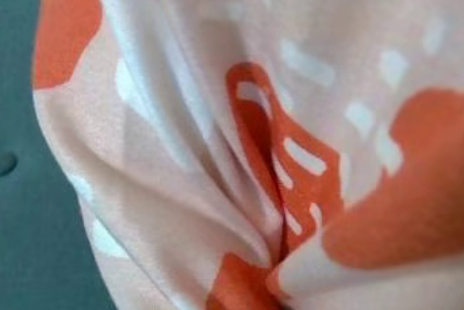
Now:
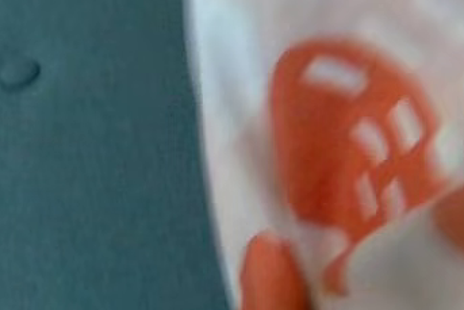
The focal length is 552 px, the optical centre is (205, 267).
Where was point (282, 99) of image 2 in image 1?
moved
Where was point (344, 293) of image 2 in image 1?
moved
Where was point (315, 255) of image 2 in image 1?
moved
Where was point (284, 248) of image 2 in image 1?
moved
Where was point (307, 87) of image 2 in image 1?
moved
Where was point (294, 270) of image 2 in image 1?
moved
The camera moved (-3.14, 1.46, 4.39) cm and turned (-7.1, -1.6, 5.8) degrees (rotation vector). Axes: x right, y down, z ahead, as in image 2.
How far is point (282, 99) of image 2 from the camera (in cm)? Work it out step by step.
Same point in image 1: it moved, so can't triangulate
Depth by eye: about 11.2 cm
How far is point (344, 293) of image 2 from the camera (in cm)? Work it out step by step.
Same point in image 1: it moved, so can't triangulate
Depth by eye: about 8.9 cm
